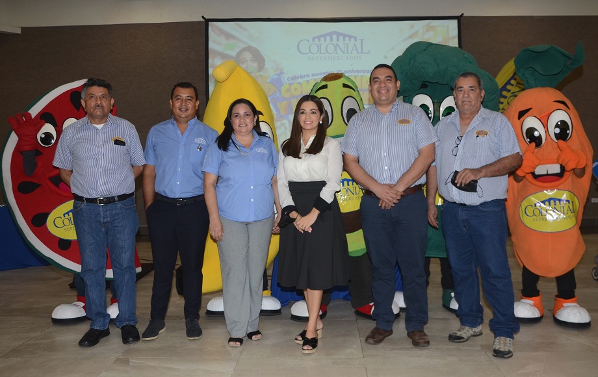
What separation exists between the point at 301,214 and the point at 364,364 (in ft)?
2.72

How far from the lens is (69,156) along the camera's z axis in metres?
3.03

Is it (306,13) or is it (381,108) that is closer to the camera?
(381,108)

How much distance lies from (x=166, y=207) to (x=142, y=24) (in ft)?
16.3

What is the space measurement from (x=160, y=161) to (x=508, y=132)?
6.32 feet

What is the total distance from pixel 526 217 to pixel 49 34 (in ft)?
21.8

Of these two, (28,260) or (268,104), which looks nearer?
(268,104)

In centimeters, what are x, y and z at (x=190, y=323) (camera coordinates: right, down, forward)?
(-64, 80, 308)

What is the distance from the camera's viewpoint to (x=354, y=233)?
3.28 m

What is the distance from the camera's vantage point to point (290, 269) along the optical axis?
2.78m

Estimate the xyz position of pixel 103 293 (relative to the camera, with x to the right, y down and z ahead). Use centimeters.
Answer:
(-115, 62, 306)

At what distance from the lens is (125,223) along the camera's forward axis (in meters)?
2.99

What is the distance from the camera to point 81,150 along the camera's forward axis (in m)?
2.91

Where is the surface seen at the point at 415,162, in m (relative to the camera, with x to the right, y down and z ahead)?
(0.62, -0.14, 2.75)

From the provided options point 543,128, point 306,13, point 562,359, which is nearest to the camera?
point 562,359

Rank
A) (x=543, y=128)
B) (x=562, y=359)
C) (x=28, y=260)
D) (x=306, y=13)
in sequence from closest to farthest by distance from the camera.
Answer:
(x=562, y=359)
(x=543, y=128)
(x=28, y=260)
(x=306, y=13)

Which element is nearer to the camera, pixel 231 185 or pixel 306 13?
pixel 231 185

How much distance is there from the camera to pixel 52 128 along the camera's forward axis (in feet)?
11.4

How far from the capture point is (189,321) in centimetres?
310

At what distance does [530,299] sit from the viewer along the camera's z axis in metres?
3.29

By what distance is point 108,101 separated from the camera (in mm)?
3004

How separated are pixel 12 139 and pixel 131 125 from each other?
3.25 feet

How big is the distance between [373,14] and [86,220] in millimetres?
5127
